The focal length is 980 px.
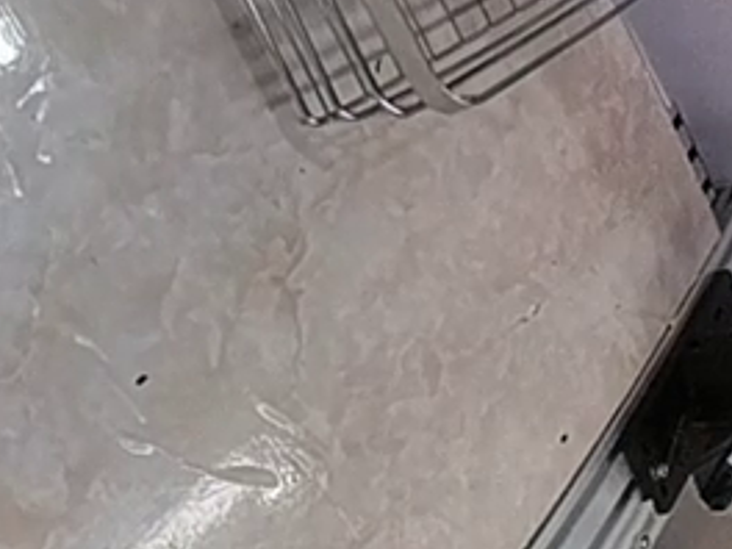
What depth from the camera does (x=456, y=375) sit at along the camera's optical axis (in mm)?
512

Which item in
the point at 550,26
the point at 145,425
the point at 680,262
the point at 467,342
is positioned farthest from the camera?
the point at 680,262

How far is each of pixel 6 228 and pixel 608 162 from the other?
1.379 ft

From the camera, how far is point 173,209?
0.409 m

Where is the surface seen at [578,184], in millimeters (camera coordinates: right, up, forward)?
(136, 55, 615)

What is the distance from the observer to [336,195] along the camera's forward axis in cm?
47.3

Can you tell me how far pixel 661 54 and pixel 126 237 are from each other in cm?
55.1

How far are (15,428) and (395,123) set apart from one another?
25.7 centimetres

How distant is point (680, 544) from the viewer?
642 millimetres

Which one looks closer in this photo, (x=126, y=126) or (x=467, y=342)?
(x=126, y=126)

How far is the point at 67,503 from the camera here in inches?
14.10

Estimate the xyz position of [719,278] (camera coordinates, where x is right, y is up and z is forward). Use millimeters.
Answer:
(270, -6, 716)

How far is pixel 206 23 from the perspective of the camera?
43.6 cm

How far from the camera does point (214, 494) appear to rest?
15.89 inches

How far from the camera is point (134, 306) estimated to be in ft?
1.282

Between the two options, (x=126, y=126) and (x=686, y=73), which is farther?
(x=686, y=73)

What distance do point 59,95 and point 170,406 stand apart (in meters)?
0.135

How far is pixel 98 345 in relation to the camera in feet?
1.236

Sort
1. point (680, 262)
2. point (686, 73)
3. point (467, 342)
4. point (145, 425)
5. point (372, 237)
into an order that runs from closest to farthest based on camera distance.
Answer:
point (145, 425)
point (372, 237)
point (467, 342)
point (680, 262)
point (686, 73)

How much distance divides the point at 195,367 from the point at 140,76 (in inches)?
5.00

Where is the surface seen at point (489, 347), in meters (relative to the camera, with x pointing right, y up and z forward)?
(0.068, -0.040, 0.533)

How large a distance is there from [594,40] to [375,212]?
0.267 metres

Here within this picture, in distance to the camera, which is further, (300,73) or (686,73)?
(686,73)
